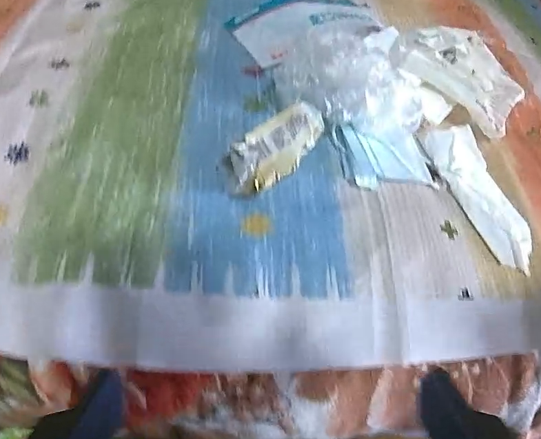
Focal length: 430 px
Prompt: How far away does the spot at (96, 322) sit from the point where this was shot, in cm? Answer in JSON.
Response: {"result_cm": 22.4}

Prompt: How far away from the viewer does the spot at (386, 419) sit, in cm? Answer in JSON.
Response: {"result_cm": 25.1}

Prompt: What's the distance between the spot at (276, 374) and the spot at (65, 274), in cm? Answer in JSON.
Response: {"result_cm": 14.2}

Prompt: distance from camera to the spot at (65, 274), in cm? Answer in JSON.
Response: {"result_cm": 23.6}

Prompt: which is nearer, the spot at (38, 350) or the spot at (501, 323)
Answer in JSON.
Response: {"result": "spot at (38, 350)"}

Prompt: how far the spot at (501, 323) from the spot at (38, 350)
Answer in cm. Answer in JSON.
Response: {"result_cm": 30.3}

